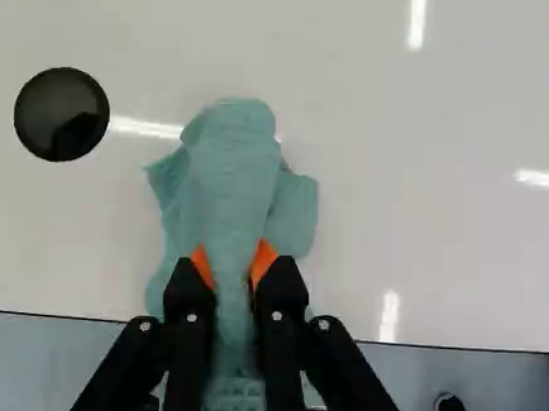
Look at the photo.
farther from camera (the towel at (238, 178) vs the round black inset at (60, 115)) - the round black inset
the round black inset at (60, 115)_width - 90 mm
